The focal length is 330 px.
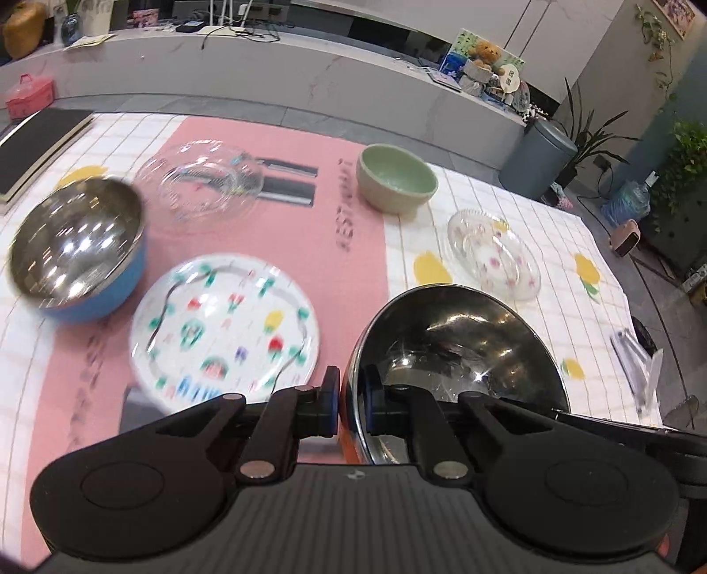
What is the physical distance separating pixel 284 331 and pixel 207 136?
0.311m

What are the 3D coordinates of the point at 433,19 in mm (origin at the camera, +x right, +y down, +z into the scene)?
(372, -1290, 1106)

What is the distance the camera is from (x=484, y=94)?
129.5 centimetres

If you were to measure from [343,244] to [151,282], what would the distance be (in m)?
0.192

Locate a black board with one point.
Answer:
[36,141]

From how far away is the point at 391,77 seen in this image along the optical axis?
1171mm

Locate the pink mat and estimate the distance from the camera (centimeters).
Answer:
[354,274], 31.8 centimeters

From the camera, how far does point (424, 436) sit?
0.241ft

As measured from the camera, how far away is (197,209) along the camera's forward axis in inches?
12.01

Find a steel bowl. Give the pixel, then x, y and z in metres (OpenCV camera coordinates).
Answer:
[459, 336], at (0.062, 0.024, 0.187)

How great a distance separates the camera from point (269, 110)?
1.235 metres

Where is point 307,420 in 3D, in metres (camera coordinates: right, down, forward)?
(-0.014, 0.038, 0.094)

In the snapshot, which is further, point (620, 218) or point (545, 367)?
point (620, 218)

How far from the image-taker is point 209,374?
21.8 cm

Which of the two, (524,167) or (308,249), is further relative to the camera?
(524,167)

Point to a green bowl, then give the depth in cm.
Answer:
(395, 177), 39.3 cm

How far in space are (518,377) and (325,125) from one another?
135.9 centimetres

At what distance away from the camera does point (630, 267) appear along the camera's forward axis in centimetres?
160.2

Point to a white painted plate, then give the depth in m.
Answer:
(226,327), 0.244 m

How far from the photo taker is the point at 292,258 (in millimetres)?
307

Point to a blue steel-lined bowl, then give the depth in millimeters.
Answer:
(75, 247), 197 millimeters

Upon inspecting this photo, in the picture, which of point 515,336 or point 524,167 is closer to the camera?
point 515,336

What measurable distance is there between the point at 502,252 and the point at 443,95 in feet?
3.862
